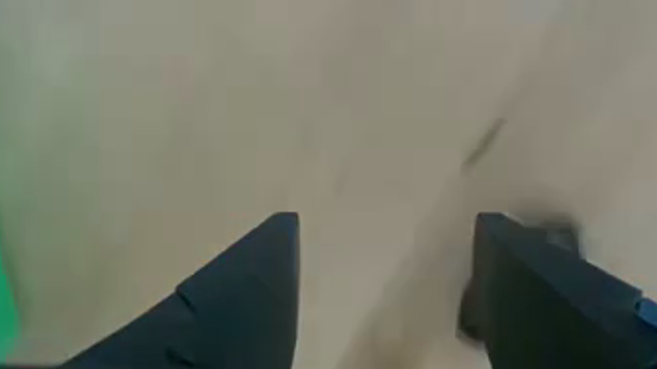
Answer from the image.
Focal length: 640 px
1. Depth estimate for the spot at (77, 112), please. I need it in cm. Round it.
23 cm.
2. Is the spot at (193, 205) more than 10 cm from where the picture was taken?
Yes.
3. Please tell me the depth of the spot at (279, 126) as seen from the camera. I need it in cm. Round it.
23 cm.
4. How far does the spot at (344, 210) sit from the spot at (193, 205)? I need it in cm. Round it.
6 cm.
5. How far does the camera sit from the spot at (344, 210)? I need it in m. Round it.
0.23 m.
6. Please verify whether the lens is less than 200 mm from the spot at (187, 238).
No.
